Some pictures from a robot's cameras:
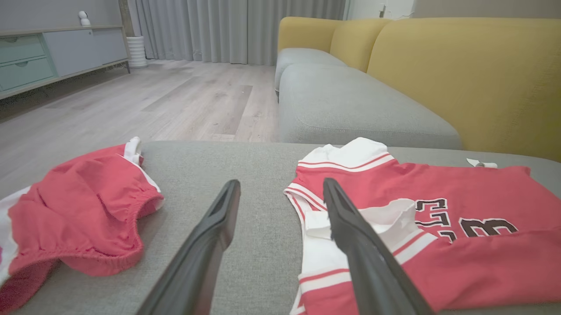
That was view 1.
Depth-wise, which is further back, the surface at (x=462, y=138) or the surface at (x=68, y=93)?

the surface at (x=68, y=93)

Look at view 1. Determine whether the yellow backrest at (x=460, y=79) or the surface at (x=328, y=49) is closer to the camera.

the yellow backrest at (x=460, y=79)

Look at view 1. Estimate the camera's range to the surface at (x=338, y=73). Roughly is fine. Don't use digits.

one hundred nineteen centimetres

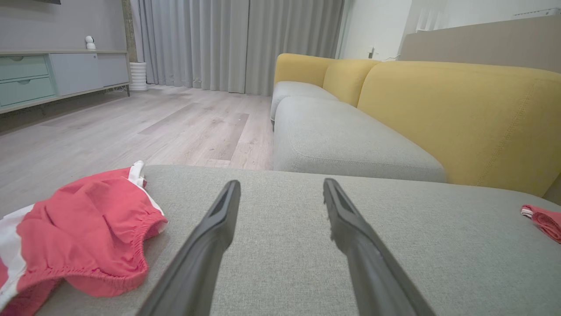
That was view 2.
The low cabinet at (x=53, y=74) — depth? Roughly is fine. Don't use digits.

one hundred fifty-eight centimetres

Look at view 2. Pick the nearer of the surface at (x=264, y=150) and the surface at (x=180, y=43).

the surface at (x=264, y=150)

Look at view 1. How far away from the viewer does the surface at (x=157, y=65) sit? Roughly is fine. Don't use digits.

three hundred four centimetres

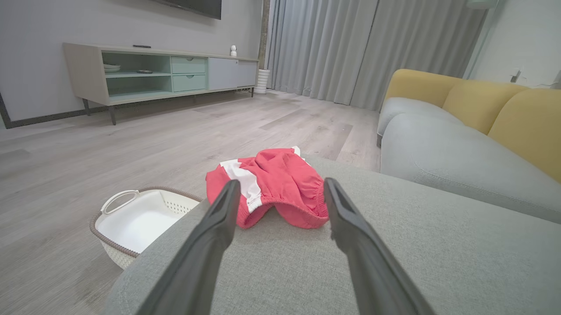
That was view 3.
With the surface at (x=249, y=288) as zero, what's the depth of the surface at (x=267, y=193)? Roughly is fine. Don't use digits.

eight centimetres

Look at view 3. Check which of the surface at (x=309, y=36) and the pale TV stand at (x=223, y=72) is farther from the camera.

the surface at (x=309, y=36)

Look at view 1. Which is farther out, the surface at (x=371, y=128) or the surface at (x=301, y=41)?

the surface at (x=301, y=41)

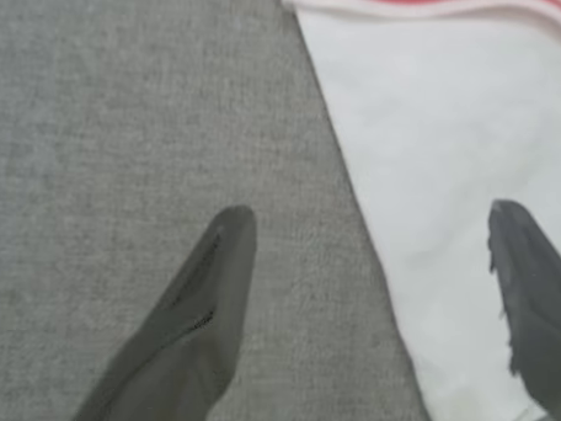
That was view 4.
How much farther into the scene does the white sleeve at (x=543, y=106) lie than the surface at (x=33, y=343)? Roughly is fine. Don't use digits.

three centimetres

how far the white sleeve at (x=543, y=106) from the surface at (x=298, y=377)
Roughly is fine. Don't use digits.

ten centimetres

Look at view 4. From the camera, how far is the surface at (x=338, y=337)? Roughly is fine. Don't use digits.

fourteen centimetres

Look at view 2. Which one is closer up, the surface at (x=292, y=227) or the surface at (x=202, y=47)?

the surface at (x=292, y=227)

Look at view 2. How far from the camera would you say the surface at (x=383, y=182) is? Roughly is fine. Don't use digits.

forty-seven centimetres

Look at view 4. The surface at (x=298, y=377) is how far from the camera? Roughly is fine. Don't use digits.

fourteen centimetres

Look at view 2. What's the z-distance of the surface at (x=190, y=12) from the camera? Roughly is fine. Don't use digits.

three hundred twenty-one centimetres

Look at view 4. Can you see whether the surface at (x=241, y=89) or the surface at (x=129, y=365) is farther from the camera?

the surface at (x=241, y=89)

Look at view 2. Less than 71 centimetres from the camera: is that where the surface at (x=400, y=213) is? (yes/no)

yes

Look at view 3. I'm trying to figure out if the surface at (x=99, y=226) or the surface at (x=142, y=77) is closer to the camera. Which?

the surface at (x=99, y=226)

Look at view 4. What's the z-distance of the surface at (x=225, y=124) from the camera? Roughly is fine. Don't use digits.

fifteen centimetres

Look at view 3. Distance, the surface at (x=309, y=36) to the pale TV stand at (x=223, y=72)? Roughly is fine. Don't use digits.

two hundred three centimetres

